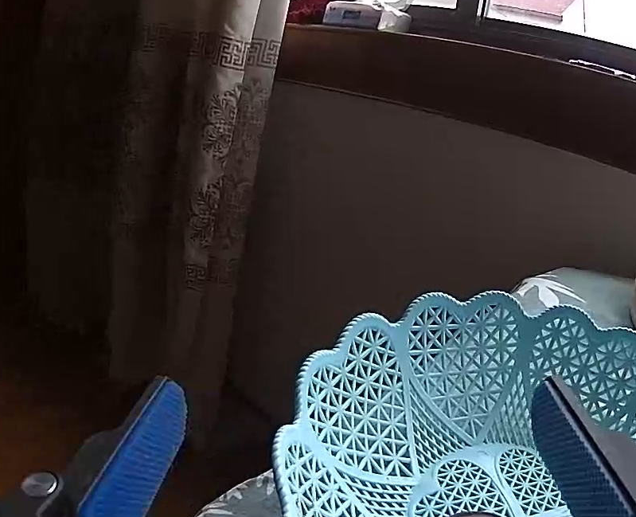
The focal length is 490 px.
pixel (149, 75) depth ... 865 mm
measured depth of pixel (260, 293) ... 1029 mm
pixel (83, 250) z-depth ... 1225 mm
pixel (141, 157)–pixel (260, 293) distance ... 375 mm
